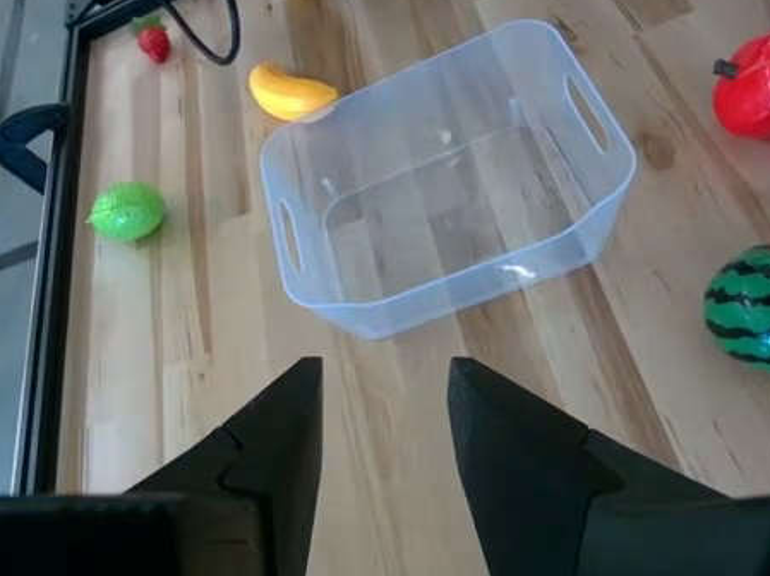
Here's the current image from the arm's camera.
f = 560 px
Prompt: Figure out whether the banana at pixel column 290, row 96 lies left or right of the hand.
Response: left

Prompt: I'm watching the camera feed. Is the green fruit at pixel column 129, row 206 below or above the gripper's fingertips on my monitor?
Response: above

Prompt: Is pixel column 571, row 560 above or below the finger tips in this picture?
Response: below

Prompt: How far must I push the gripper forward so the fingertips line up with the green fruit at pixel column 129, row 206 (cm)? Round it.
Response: roughly 35 cm

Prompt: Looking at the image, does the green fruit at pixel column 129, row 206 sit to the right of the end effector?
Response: no

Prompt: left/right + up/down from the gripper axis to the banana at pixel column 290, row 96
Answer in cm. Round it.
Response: left: 6 cm, up: 5 cm

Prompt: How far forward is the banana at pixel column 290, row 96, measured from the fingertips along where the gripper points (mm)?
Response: roughly 391 mm

